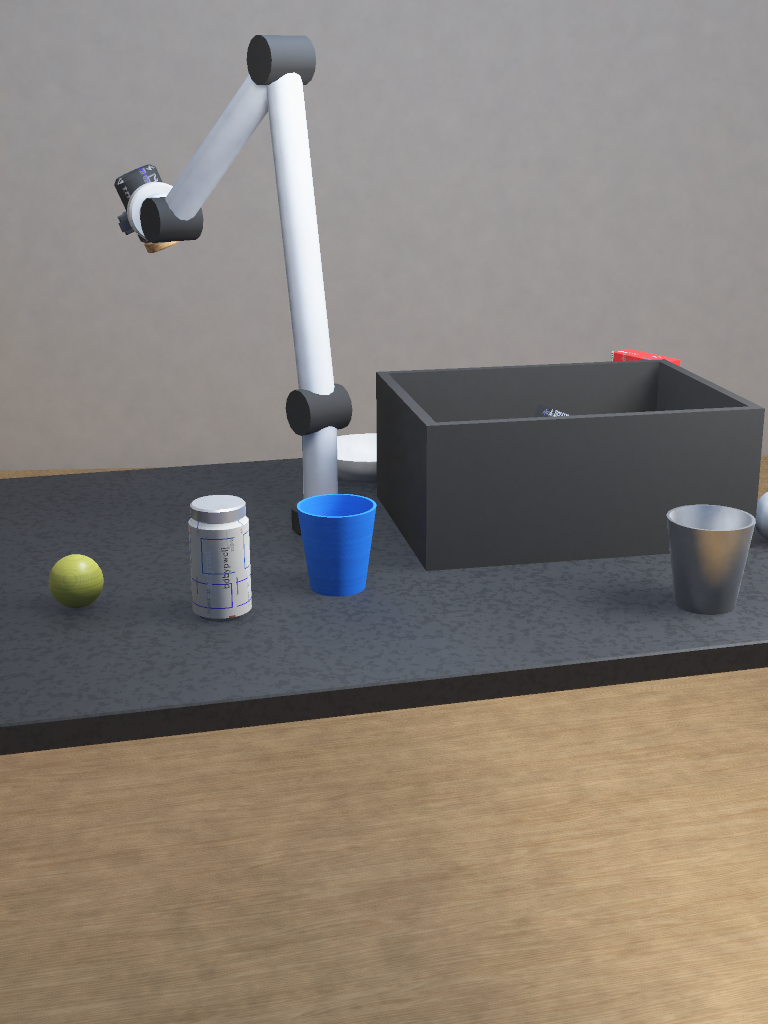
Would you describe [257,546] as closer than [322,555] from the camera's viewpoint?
No

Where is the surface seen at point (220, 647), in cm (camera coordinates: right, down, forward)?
(-16.1, 13.4, 133.9)

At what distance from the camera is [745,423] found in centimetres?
156.8

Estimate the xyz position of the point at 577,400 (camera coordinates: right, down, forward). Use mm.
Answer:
(260, -150, 1827)

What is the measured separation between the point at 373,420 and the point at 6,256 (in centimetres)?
135.6

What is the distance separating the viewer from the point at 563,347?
4.741m

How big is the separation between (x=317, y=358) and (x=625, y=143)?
10.632ft

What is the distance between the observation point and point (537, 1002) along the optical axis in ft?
6.538

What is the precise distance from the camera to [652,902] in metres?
2.234

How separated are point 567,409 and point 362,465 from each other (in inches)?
11.27

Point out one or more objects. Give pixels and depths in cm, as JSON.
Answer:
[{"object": "jar", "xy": [220, 558], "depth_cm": 137.6}]

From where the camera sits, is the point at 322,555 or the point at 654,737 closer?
the point at 322,555

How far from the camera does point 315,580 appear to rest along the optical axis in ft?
4.832

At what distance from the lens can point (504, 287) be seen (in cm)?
466.5

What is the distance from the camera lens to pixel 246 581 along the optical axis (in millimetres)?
1402

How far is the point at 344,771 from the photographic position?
8.739 ft

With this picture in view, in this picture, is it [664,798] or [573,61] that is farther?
[573,61]

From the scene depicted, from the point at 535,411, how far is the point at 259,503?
0.382 meters
